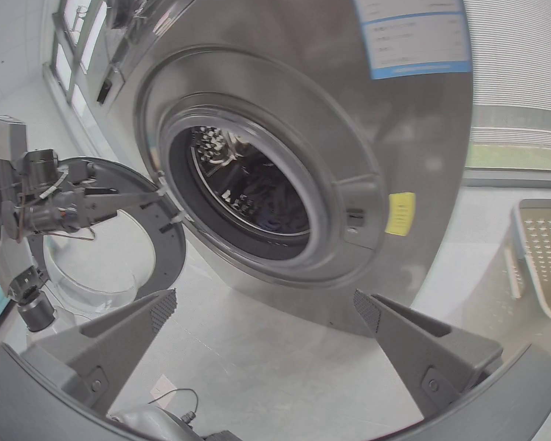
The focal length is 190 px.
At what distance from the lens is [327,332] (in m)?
0.527

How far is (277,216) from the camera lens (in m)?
0.460

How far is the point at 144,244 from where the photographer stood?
40.0cm

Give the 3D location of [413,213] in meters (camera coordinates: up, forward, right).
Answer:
(0.003, 0.154, 0.126)

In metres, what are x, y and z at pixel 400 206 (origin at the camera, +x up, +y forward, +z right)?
(0.010, 0.156, 0.113)

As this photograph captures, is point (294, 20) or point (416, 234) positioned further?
point (416, 234)

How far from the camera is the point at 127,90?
0.196 meters

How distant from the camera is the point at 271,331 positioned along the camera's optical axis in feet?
1.906

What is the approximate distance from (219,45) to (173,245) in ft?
1.409

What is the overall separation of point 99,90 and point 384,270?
0.553m

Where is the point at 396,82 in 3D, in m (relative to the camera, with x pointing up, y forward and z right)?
(0.084, 0.091, 0.079)

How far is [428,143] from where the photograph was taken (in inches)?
4.29

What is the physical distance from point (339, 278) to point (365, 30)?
31.0cm

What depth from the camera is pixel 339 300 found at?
35.6 centimetres

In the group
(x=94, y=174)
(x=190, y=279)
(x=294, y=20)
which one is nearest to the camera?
(x=294, y=20)

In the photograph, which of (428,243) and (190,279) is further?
(190,279)

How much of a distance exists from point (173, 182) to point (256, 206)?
8.52 inches

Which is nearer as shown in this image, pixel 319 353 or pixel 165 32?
pixel 165 32

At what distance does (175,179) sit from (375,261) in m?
0.365

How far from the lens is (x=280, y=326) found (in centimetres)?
58.5

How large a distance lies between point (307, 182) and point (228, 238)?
28.8cm

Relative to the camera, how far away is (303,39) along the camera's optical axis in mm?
93

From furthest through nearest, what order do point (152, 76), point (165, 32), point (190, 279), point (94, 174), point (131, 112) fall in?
point (190, 279), point (94, 174), point (131, 112), point (152, 76), point (165, 32)
